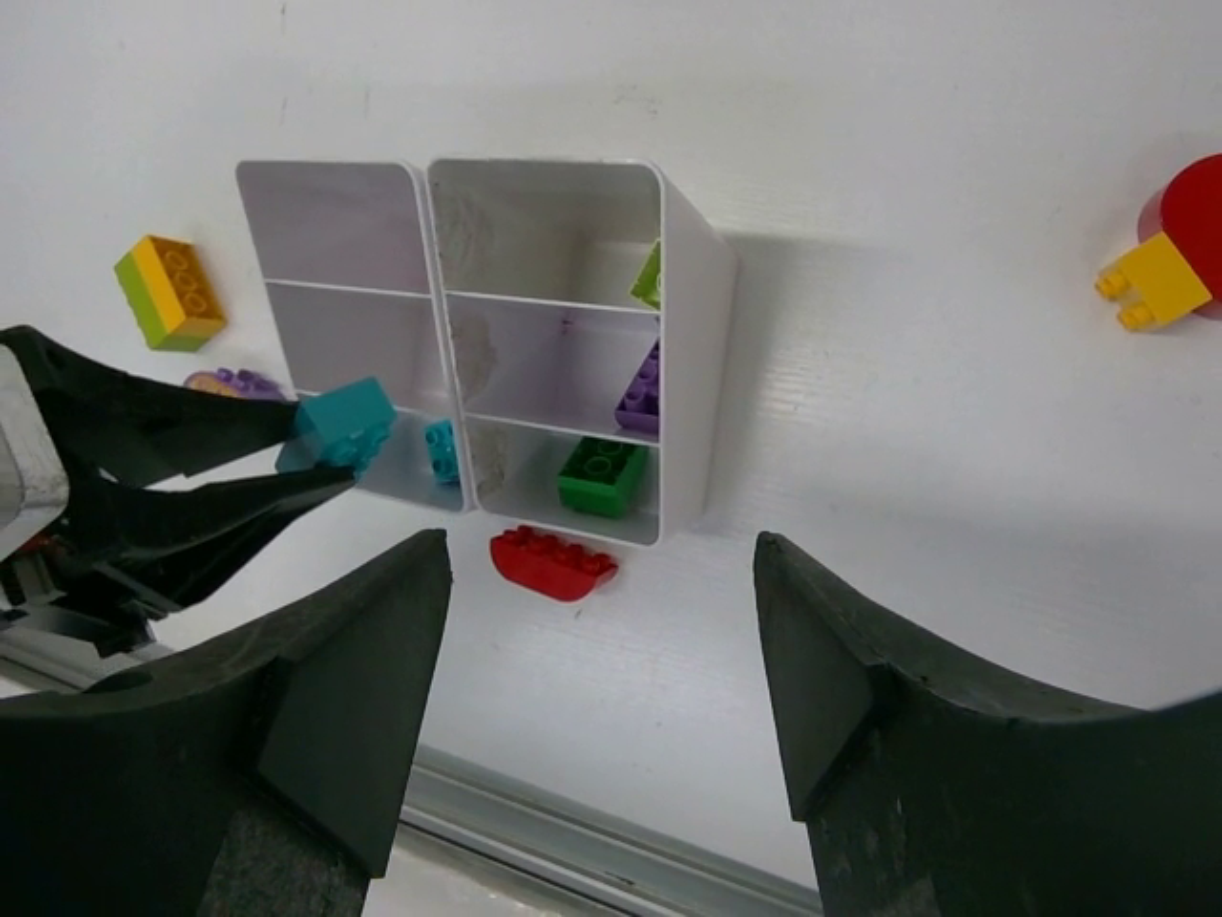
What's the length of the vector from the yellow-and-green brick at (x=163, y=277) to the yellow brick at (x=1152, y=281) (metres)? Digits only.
0.533

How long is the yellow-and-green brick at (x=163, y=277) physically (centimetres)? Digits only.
7.6

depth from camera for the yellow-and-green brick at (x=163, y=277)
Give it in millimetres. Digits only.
471

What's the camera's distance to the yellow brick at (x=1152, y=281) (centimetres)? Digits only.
28.6

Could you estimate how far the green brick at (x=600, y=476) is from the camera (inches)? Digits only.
14.4

